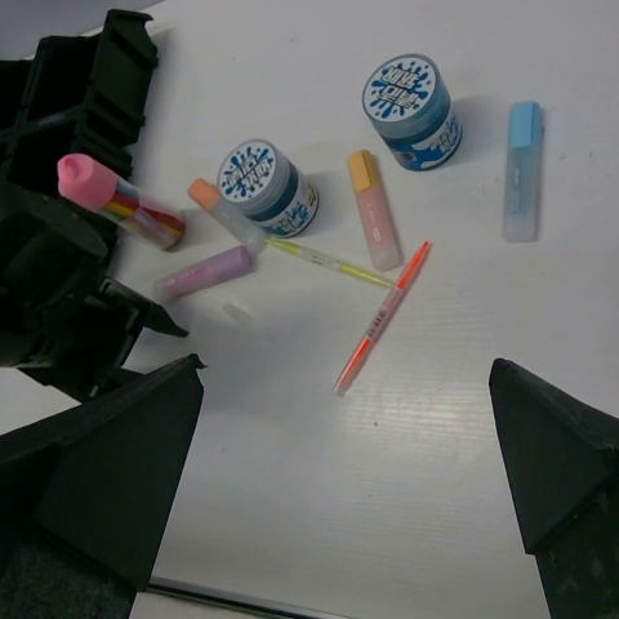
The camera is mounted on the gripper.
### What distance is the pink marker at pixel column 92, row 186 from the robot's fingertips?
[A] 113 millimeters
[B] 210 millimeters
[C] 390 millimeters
[C] 390 millimeters

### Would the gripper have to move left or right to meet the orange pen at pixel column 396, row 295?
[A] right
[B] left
[A] right

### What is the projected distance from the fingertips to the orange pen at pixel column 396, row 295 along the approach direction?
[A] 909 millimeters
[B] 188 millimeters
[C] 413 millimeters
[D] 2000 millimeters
[B] 188 millimeters

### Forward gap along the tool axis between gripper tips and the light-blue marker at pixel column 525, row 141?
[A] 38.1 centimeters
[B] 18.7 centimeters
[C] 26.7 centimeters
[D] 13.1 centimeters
[C] 26.7 centimeters

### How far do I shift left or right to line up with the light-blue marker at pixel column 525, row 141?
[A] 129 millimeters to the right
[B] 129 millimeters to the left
[A] 129 millimeters to the right

